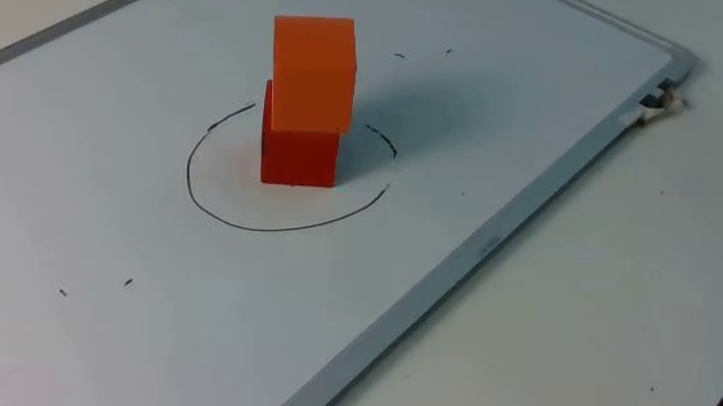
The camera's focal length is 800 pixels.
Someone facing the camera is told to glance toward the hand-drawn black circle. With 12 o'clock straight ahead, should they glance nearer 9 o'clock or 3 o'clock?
3 o'clock
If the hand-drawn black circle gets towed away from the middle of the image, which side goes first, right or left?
Left
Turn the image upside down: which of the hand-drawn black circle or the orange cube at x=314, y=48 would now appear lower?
The orange cube
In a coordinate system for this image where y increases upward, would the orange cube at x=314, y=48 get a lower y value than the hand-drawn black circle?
No
